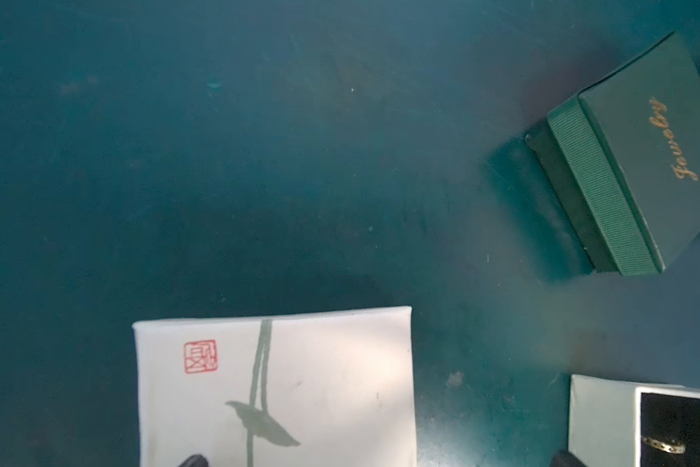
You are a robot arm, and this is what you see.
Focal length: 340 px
- which closer to hand, the dark green box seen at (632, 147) or the green leaf drawing seen at (261, 424): The green leaf drawing
